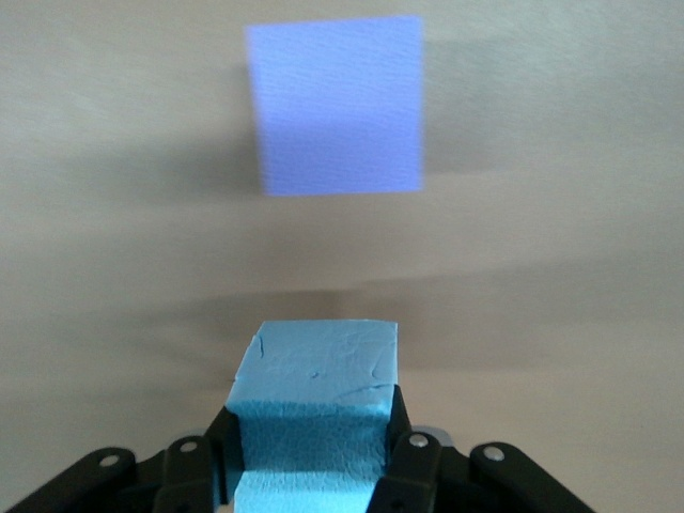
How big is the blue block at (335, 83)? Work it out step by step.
Physical size ~ 5.8 cm
Endpoints: (333, 21), (340, 193)
Size in the image = sqrt((340 - 333)**2 + (193 - 21)**2) = 172 px
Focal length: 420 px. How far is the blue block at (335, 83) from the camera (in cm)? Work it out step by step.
Distance from the camera = focal length * physical size / size in the image = 420 * 5.8 / 172 = 14.2 cm
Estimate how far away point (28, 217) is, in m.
0.237
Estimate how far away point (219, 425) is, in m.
0.130
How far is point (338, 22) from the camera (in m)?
0.136
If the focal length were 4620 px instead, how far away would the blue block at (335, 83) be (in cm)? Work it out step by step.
Distance from the camera = focal length * physical size / size in the image = 4620 * 5.8 / 172 = 155.8 cm
